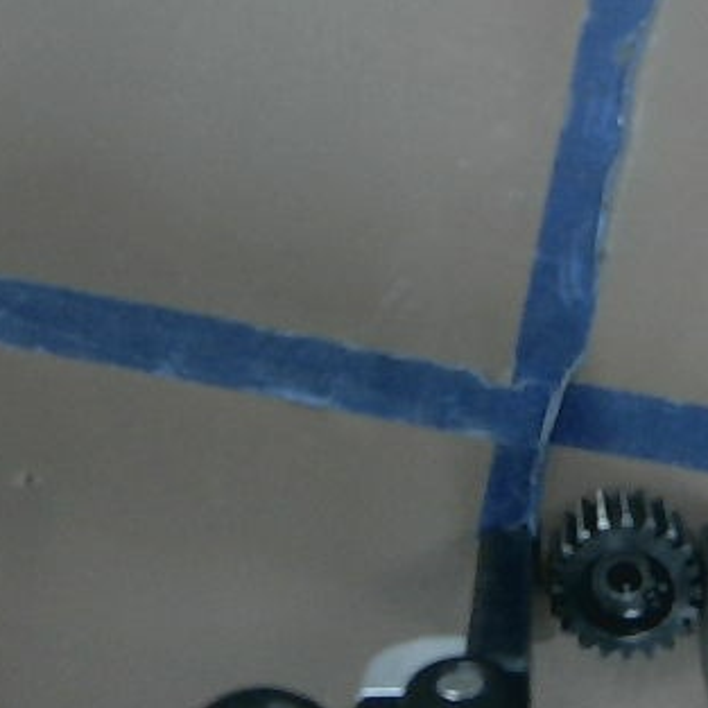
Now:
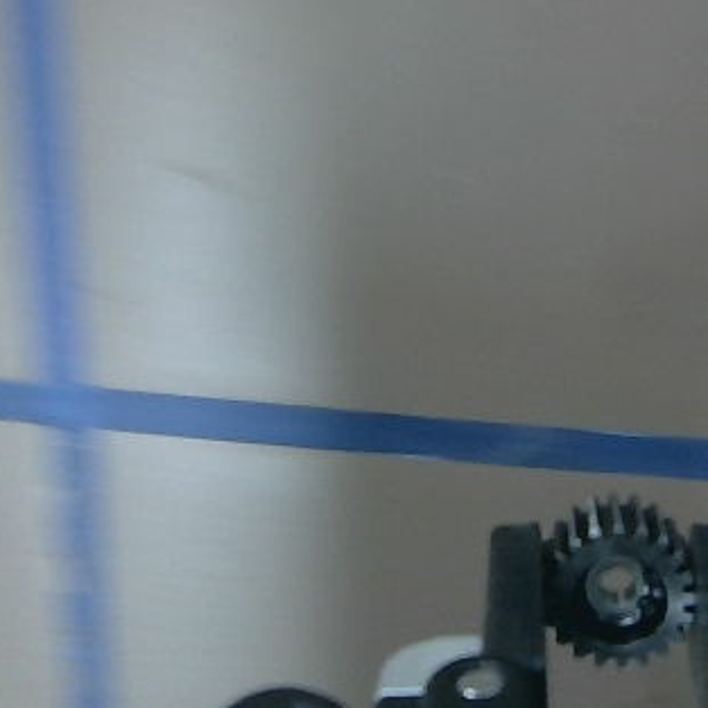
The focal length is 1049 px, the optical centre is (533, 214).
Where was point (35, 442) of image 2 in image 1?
out of view
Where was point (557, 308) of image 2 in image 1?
out of view
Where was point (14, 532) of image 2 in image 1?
out of view
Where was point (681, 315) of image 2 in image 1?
out of view
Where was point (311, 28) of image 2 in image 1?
out of view
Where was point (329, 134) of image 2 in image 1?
out of view
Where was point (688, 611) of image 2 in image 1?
on the gripper
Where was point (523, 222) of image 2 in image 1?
out of view
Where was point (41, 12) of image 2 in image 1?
out of view
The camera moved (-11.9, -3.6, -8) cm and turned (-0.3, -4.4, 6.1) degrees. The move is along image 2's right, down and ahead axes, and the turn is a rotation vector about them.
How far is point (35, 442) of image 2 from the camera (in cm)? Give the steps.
In image 1: out of view, so can't triangulate
Depth: about 24.3 cm
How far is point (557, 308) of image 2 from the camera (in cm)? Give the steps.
In image 1: out of view, so can't triangulate
Depth: about 23.0 cm
